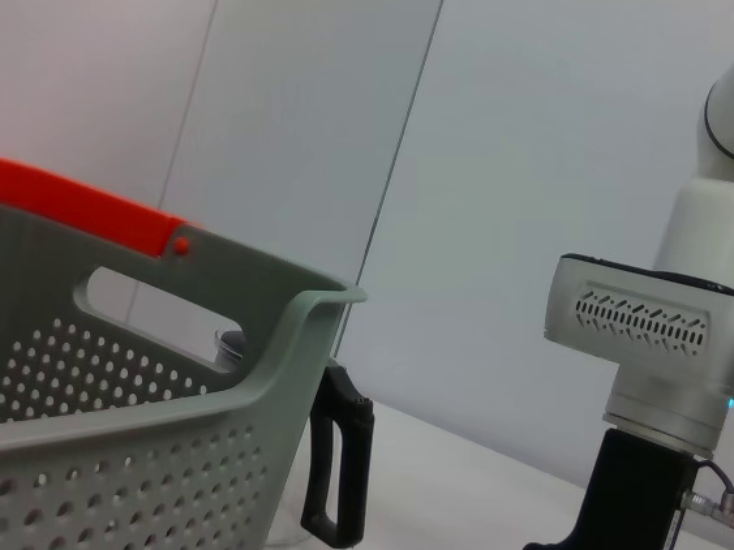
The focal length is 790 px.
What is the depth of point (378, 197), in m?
0.909
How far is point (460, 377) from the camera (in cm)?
91.3
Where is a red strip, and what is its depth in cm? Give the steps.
Pixel: (78, 207)
Edge pixels: (84, 230), (99, 188)
Span in the image = √((99 - 84)² + (230 - 188)²) = 45 px
Actual span ≈ 2.4 cm
Depth = focal length · actual span / span in the image = 790 · 2.4 / 45 = 42.1 cm
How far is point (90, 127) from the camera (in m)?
0.512
